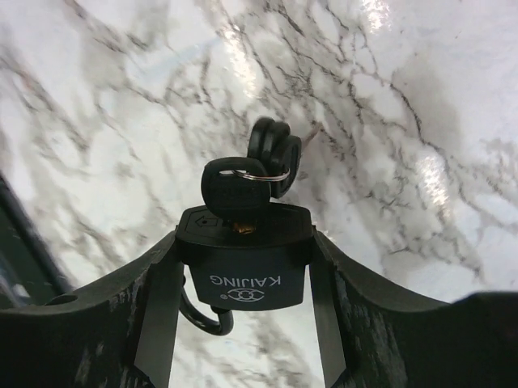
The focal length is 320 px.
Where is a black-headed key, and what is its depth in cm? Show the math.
Pixel: (232, 197)
Opposite edges: (201, 189), (270, 189)
Size in the image = 270 - 201 = 69 px
Real size ~ 2.7 cm
Distance from the camera = focal length * real size / size in the image = 320 * 2.7 / 69 = 12.5 cm
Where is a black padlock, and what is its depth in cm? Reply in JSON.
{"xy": [251, 271], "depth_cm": 13.0}
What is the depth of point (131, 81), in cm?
21.8
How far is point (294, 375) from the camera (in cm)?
26.6
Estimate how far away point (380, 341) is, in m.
0.057
